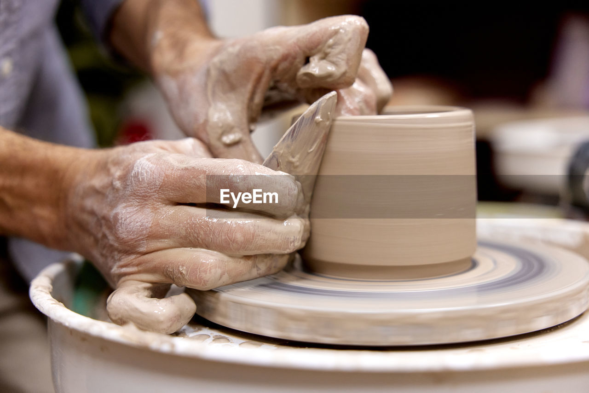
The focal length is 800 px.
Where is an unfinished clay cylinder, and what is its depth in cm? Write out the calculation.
Location: (395, 195)
Endpoints: (333, 274), (464, 108)
Size in the image = sqrt((464 - 333)^2 + (274 - 108)^2) = 211 px
Real size ≈ 12.7 cm
Distance from the camera = focal length * real size / size in the image = 800 * 12.7 / 211 = 48.2 cm
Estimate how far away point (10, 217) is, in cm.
57.5
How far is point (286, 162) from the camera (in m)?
0.467
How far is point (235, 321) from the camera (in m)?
0.449
